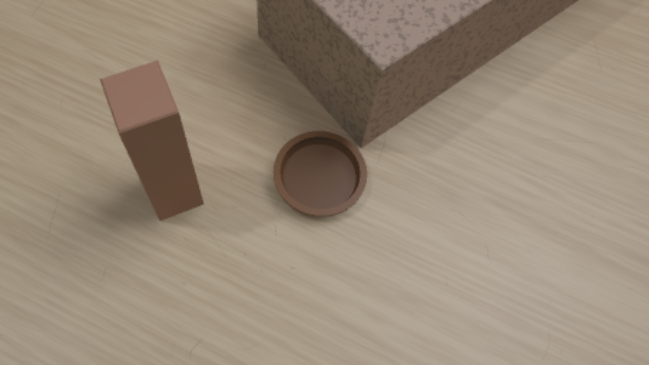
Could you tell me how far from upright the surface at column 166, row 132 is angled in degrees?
roughly 0°

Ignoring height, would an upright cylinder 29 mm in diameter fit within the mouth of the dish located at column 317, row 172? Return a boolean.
true

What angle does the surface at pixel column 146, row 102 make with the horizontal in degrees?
roughly 0°

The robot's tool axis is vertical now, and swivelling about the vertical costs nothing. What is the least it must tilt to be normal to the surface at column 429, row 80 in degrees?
roughly 90°

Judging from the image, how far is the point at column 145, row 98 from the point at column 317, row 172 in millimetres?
roughly 119 mm

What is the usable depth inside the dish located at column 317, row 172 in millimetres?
roughly 6 mm

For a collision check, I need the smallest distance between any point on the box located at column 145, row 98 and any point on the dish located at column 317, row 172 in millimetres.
roughly 39 mm

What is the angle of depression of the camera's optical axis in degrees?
roughly 65°

